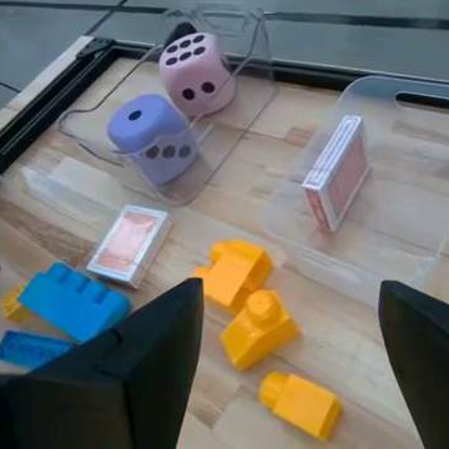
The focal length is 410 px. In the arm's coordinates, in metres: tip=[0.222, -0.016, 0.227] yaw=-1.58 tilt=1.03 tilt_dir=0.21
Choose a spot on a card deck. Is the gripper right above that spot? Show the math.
Card deck: at (336, 176)
Where the gripper would land: (379, 436)
Offset right in the picture ≈ 0.002 m
Offset up in the picture ≈ 0.205 m
Picture right, in the arm's axes = (cos(yaw), sin(yaw)) = (cos(-1.58), sin(-1.58)) = (-0.009, -1.000)
Picture up, in the arm's axes = (-sin(yaw), cos(yaw)) = (1.000, -0.009)
Move = offset right × picture right + offset up × picture up = 0.002 × (-0.009, -1.000) + 0.205 × (1.000, -0.009) = (0.205, -0.004) m
Target = tip + move = (0.222, -0.016) + (0.205, -0.004) = (0.427, -0.020) m
Length of the move = √(0.205² + (-0.004)²) = 0.205 m
Lined up (within 0.02 m)? 0.205 ≥ 0.02, so no
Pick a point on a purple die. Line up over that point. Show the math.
Purple die: at (151, 130)
Where the gripper would land: (379, 436)
Offset right in the picture ≈ -0.190 m
Offset up in the picture ≈ 0.307 m
Picture right, in the arm's axes = (cos(yaw), sin(yaw)) = (cos(-1.58), sin(-1.58)) = (-0.009, -1.000)
Picture up, in the arm's axes = (-sin(yaw), cos(yaw)) = (1.000, -0.009)
Move = offset right × picture right + offset up × picture up = -0.190 × (-0.009, -1.000) + 0.307 × (1.000, -0.009) = (0.309, 0.187) m
Target = tip + move = (0.222, -0.016) + (0.309, 0.187) = (0.531, 0.171) m
Length of the move = √(0.309² + 0.187²) = 0.361 m
Already lined up (within 0.02 m)? 0.361 ≥ 0.02, so no
